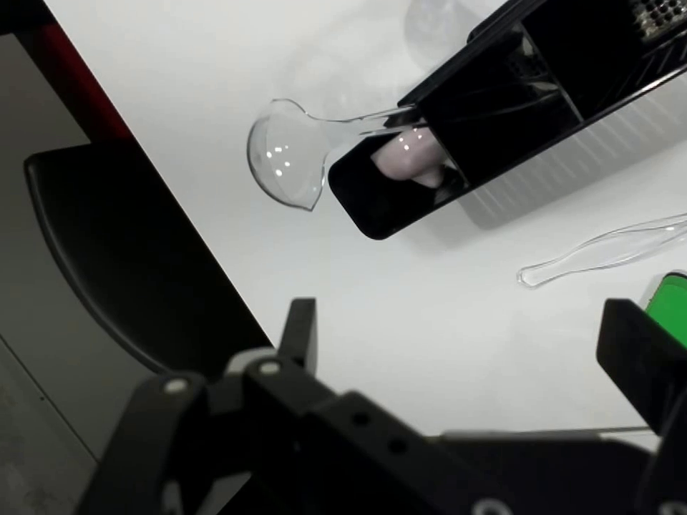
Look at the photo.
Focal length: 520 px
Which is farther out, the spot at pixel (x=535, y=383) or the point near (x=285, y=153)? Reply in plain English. Of the spot at pixel (x=535, y=383) and the point near (x=285, y=153), the one sitting further away is the spot at pixel (x=535, y=383).
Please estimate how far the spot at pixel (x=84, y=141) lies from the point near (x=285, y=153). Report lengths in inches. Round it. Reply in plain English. Taking depth into account, the spot at pixel (x=84, y=141) and the point near (x=285, y=153) are 74 inches apart.
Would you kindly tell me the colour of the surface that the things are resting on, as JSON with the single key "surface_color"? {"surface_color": "white"}
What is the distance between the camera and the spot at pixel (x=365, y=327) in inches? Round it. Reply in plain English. The range from the camera to the spot at pixel (x=365, y=327) is 23 inches.
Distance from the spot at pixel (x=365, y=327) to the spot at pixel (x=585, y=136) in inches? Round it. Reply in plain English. Between the spot at pixel (x=585, y=136) and the spot at pixel (x=365, y=327), the distance is 12 inches.
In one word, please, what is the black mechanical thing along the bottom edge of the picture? Gripper
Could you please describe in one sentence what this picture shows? A robot's black gripper is over a white surface with a black compartmented holder, clear utensil-like objects and part of a green item at the right edge.
